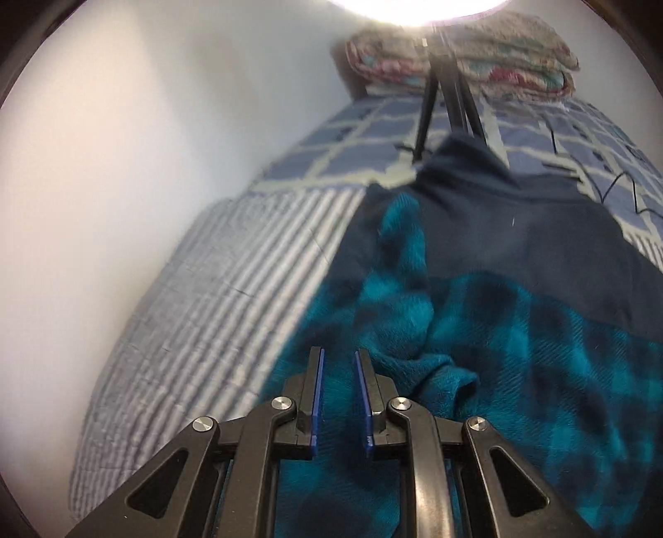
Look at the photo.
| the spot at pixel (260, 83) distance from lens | 41.2 centimetres |
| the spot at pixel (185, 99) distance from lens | 29.7 centimetres |
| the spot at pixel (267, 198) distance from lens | 35.4 centimetres |
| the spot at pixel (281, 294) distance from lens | 23.5 centimetres |
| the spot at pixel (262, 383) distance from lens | 18.6 centimetres |
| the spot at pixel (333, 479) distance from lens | 11.6 centimetres |
